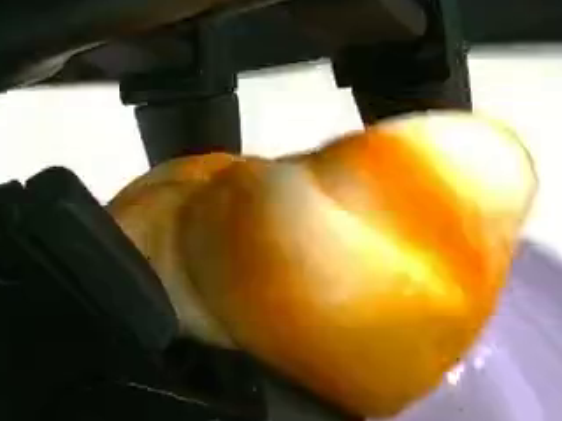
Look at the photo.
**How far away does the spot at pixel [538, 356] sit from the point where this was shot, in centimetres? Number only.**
22.6

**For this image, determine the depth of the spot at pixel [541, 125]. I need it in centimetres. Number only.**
39.9

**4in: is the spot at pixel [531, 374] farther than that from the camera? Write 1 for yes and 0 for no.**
1

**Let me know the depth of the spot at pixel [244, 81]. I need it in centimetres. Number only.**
46.7

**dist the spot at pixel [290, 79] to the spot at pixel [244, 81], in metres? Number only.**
0.031

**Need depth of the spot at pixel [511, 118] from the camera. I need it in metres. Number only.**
0.409

